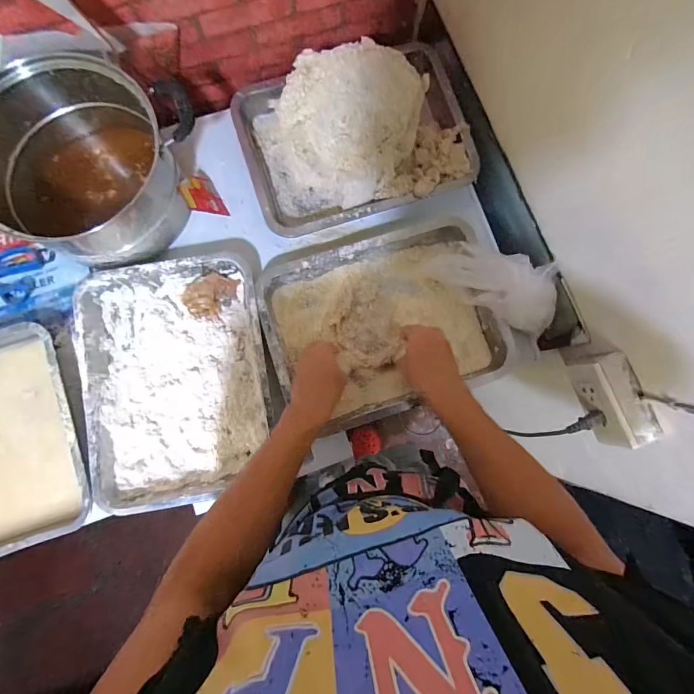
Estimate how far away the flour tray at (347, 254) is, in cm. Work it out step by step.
Edges: (285, 401), (507, 327)
Real span: about 36.6 cm
Span in pixels = sqrt((507 - 285)^2 + (401 - 327)^2) = 234 px
Focal length: about 380 px
Distance = focal length * real span / span in pixels = 380 * 36.6 / 234 = 59.4 cm
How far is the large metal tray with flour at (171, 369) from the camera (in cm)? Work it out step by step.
Edges: (166, 259), (166, 509)
Real span: about 37.4 cm
Span in pixels = 509 - 259 = 250 px
Distance = focal length * real span / span in pixels = 380 * 37.4 / 250 = 56.8 cm
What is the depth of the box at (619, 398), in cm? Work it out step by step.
Edges: (592, 352), (636, 448)
Real span: about 14.7 cm
Span in pixels = sqrt((636 - 592)^2 + (448 - 352)^2) = 106 px
Distance = focal length * real span / span in pixels = 380 * 14.7 / 106 = 52.7 cm
